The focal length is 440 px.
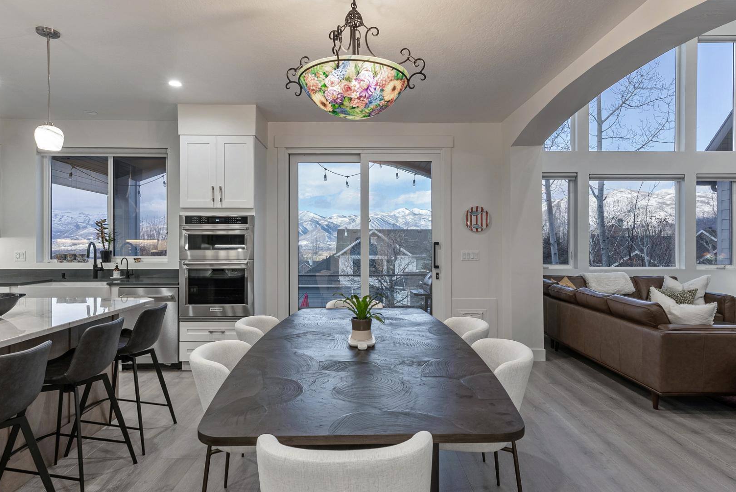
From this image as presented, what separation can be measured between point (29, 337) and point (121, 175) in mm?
3652

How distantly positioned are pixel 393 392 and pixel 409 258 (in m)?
3.67

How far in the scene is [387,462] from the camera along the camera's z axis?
1059mm

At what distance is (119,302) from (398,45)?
8.55 ft

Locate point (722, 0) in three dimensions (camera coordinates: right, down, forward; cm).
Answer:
(169, -117, 218)

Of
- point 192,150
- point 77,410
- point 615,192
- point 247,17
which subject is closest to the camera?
point 77,410

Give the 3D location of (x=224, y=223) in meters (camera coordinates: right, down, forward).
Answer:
(-1.45, -0.23, 4.39)

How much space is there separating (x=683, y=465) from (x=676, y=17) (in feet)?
7.99

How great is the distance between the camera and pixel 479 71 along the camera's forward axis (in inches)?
141

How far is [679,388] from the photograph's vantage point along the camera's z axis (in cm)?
330

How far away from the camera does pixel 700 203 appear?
671 centimetres

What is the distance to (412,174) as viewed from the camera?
17.0ft

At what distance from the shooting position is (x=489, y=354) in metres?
2.35

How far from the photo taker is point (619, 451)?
268 centimetres

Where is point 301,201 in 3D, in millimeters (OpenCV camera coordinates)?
(-791, -524, 5144)

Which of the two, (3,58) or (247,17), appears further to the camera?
(3,58)

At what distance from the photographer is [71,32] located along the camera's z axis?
9.28 ft

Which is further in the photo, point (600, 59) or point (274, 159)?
point (274, 159)

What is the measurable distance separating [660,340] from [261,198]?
3778 mm

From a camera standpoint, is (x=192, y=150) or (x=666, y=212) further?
(x=666, y=212)

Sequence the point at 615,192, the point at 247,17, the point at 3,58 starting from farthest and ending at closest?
the point at 615,192 → the point at 3,58 → the point at 247,17

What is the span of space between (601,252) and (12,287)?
7386 mm

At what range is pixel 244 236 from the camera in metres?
4.38
